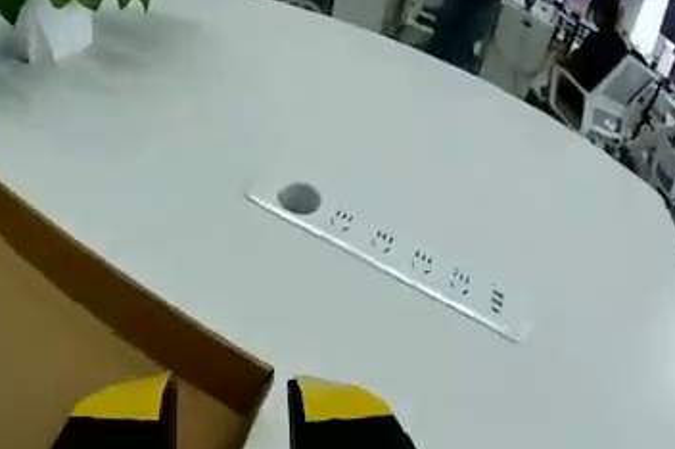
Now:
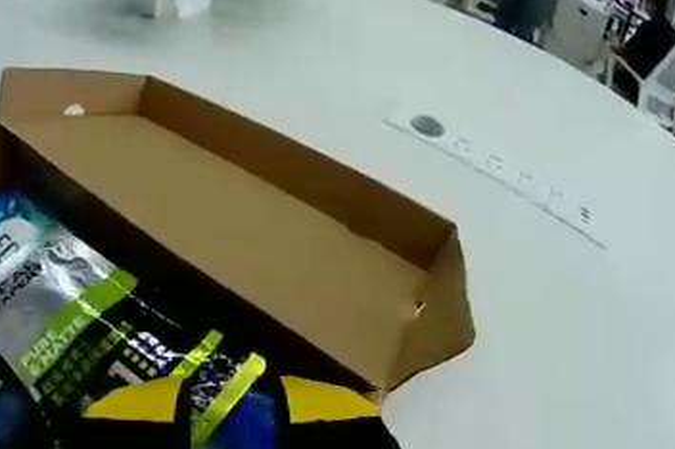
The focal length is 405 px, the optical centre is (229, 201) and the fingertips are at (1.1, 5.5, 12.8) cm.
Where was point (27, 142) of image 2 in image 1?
out of view
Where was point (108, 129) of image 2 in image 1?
out of view
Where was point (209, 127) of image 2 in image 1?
[17, 228]
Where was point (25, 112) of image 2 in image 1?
out of view
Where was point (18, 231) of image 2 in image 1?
out of view
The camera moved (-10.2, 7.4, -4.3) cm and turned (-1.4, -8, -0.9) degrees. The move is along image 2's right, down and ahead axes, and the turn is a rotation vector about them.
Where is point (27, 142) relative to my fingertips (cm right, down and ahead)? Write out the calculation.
In image 1: out of view, so can't triangulate
Depth: about 23.6 cm
Right of the camera: about -13.0 cm
Down from the camera: about -3.8 cm
From the fingertips = (right, down, depth) - fingertips = (-13.0, -3.8, 23.6) - (1.1, 5.5, 12.8) = (-14.1, -9.3, 10.8) cm
Is that point where the fingertips would close? no
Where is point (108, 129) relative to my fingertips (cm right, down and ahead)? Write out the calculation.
In image 1: out of view, so can't triangulate
Depth: about 31.0 cm
Right of the camera: about -9.7 cm
Down from the camera: about -5.8 cm
From the fingertips = (right, down, depth) - fingertips = (-9.7, -5.8, 31.0) - (1.1, 5.5, 12.8) = (-10.8, -11.3, 18.2) cm
Is that point where the fingertips would close? no
